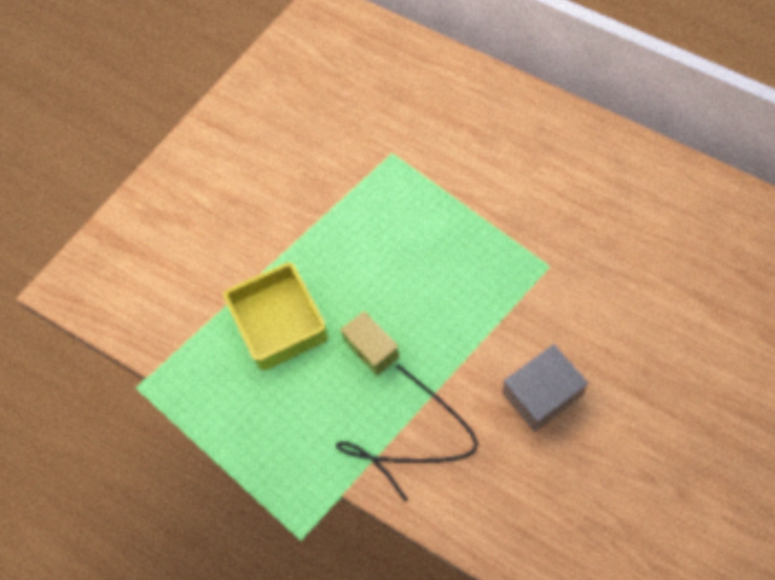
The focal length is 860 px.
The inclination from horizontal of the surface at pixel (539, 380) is 0°.
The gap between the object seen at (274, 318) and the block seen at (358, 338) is 0.019 m.
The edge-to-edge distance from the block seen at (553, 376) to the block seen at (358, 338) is 0.129 m.
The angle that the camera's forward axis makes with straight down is 28°.
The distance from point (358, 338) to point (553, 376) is 0.229 m.
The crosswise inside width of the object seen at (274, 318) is 0.082 m.
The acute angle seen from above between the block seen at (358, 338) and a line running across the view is 49°.
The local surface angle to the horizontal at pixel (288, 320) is 0°.
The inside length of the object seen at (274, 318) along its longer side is 0.094 m.
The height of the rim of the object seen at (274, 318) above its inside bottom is 0.029 m.
